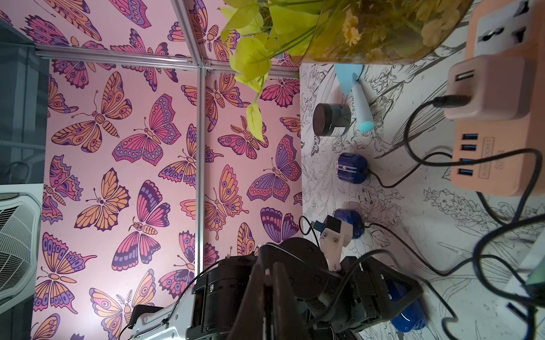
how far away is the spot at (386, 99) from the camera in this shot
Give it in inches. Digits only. 12.5
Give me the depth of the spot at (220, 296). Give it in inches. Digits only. 9.0
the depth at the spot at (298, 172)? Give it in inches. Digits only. 32.7
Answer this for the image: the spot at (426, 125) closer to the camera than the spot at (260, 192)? Yep.
